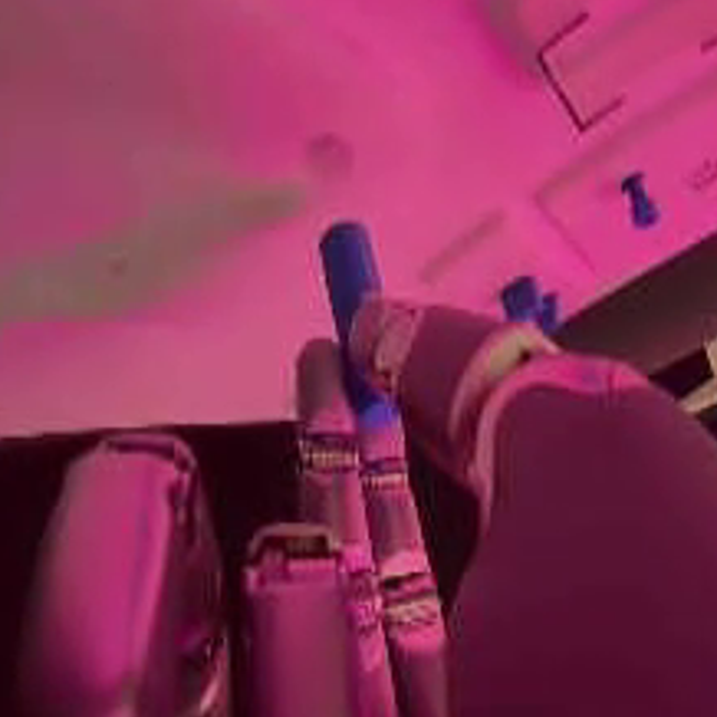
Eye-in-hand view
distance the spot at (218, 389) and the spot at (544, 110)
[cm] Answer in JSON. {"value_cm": 20.3}
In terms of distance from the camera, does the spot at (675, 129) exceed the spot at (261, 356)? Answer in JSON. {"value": false}
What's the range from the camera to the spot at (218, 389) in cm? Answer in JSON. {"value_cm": 26.0}
